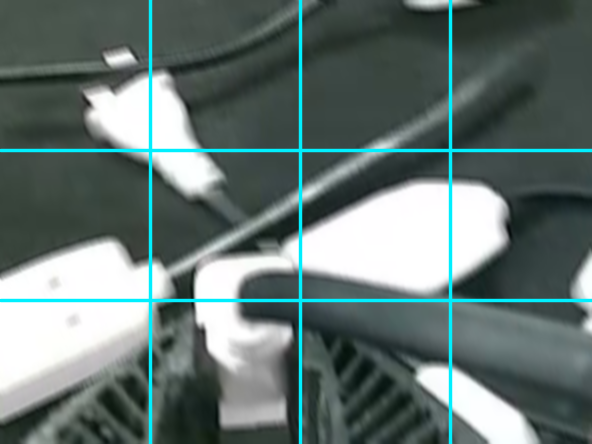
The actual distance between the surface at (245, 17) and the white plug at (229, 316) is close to 7.3 in.
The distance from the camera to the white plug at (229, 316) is 5.1 in.
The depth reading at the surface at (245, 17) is 11.7 in.
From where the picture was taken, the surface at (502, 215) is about 10.1 in away.
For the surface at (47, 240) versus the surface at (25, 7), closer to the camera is the surface at (47, 240).
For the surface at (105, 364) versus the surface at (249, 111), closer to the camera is the surface at (105, 364).
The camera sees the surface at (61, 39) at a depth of 11.7 in.
